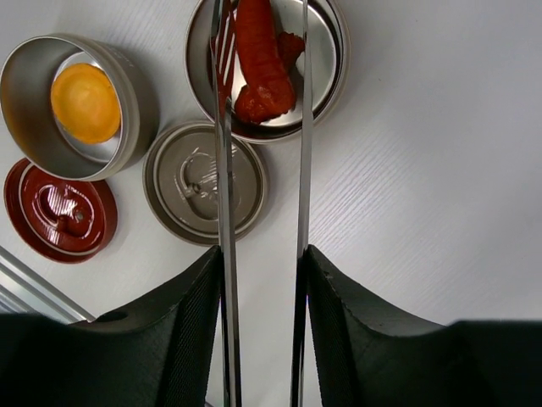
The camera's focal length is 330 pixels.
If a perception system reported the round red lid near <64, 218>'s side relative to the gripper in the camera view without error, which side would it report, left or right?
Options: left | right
left
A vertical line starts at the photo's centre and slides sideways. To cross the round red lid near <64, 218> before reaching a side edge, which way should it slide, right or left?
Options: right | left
left
